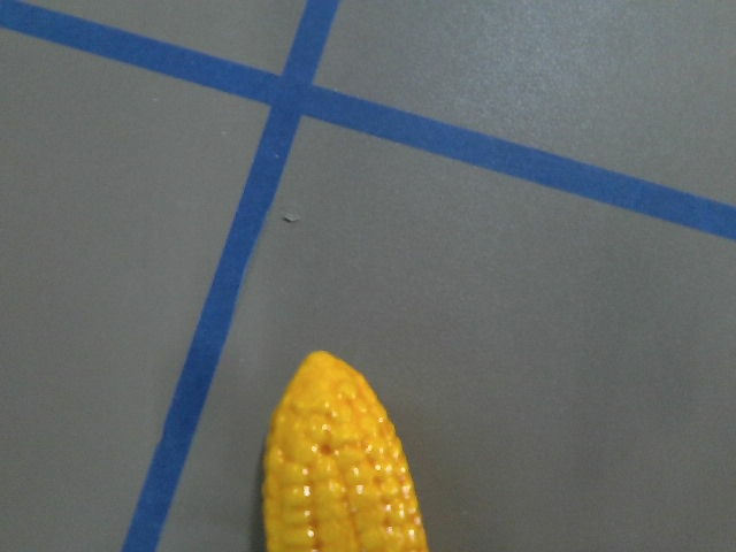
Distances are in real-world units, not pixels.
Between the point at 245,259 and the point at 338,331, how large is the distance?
0.121ft

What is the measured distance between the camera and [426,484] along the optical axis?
0.16m

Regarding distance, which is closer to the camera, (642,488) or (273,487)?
(273,487)

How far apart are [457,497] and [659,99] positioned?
137 mm

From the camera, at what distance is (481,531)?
0.522 feet

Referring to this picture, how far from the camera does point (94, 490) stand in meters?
0.16

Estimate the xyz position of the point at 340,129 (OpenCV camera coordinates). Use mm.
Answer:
(-9, -45, 166)

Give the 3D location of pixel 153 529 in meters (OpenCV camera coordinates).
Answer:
(-0.066, 0.078, 0.162)

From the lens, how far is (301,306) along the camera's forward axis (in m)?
0.16

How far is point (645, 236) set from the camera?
0.16 metres

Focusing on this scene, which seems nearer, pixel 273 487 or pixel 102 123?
pixel 273 487

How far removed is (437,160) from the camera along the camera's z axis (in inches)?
6.49

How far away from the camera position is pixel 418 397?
161 millimetres

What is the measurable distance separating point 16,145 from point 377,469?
15.1 centimetres

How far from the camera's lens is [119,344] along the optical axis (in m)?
0.17

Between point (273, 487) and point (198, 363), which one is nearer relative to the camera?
point (273, 487)

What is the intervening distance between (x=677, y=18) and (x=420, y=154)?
91 millimetres

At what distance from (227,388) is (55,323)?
0.191 feet

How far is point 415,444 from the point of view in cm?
16.1

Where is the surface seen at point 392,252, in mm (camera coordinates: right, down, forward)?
(8, -7, 164)

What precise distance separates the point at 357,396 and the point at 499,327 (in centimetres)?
5.2
